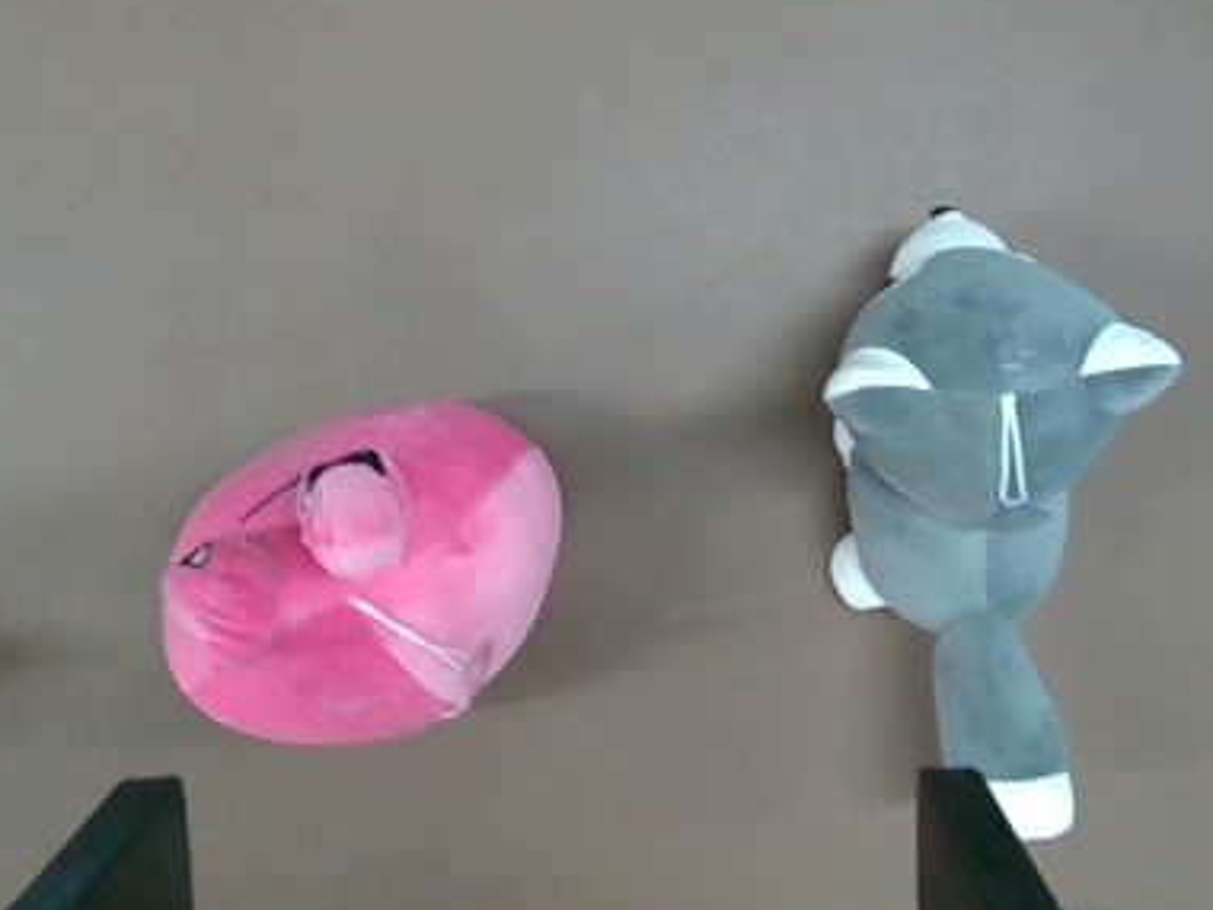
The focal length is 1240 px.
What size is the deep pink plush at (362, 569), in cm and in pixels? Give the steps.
True span ≈ 14.5 cm
Edges: (362, 413), (362, 739)
Span in the image = 739 − 413 = 326 px
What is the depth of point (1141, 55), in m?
0.625
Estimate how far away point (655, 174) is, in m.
0.634
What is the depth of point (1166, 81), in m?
0.625
